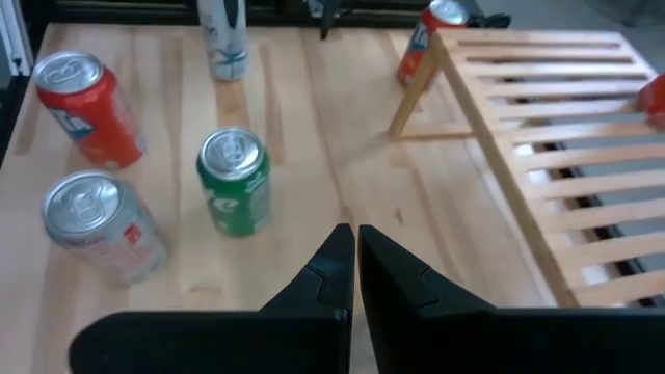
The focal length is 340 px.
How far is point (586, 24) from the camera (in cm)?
245.0
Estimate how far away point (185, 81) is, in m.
0.483
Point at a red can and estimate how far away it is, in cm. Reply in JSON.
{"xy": [652, 94], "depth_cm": 32.3}
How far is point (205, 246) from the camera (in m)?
0.369
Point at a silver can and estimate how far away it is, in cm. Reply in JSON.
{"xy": [100, 223], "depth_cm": 24.6}
